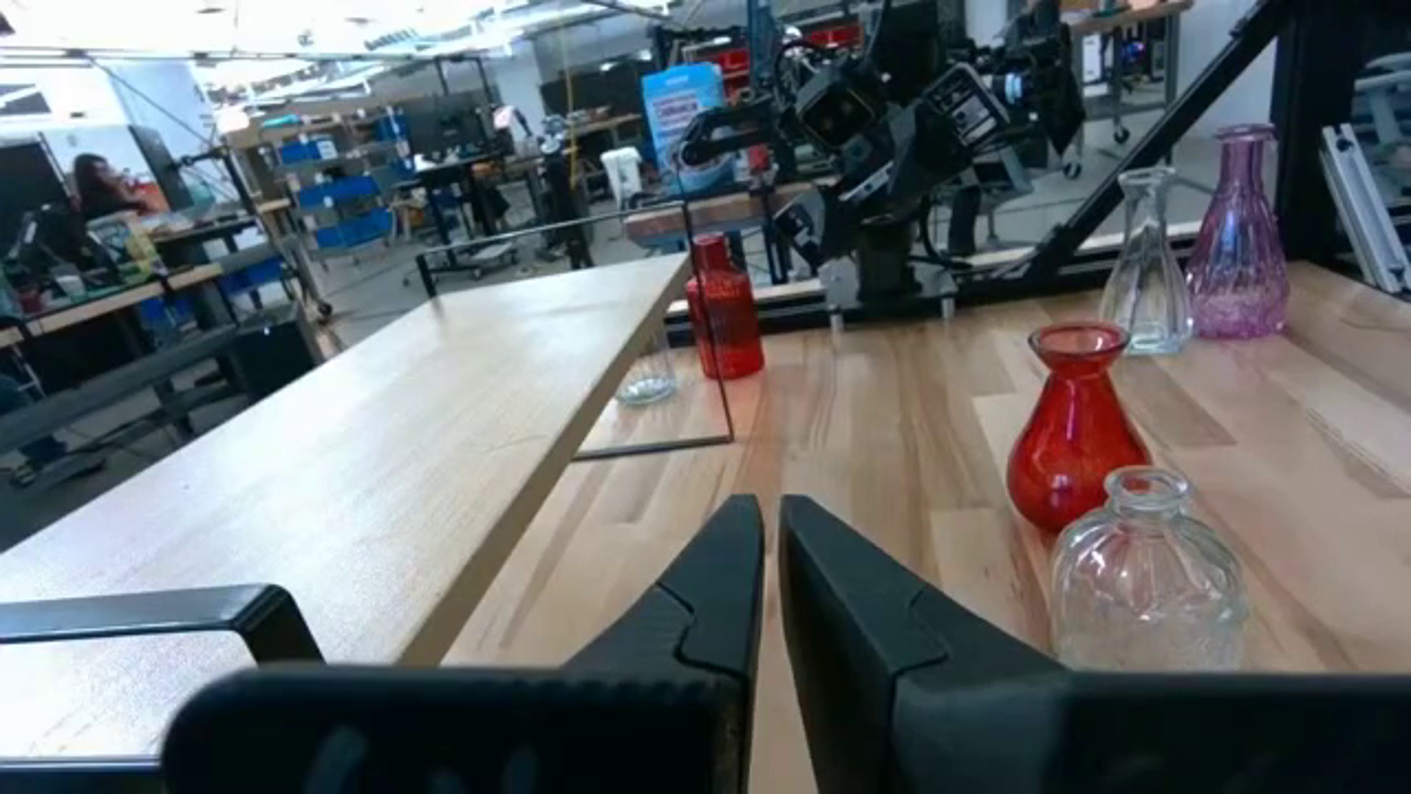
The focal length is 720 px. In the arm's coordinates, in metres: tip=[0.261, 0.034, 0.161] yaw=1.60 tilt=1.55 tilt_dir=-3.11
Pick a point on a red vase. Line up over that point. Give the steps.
Red vase: at (1081, 442)
Spot straight below the gripper: below the picture
Error right in the picture ≈ 0.144 m
Error up in the picture ≈ 0.214 m
Picture right, in the arm's axes = (cos(yaw), sin(yaw)) = (cos(1.60), sin(1.60)) = (-0.029, 1.000)
Picture up, in the arm's axes = (-sin(yaw), cos(yaw)) = (-1.000, -0.029)
Move = error right × picture right + error up × picture up = 0.144 × (-0.029, 1.000) + 0.214 × (-1.000, -0.029) = (-0.218, 0.138) m
Target = tip + move = (0.261, 0.034) + (-0.218, 0.138) = (0.043, 0.172) m
Distance to move = √((-0.218)² + 0.138²) = 0.258 m
Lined up already (within 0.02 m)? 0.258 ≥ 0.02, so no
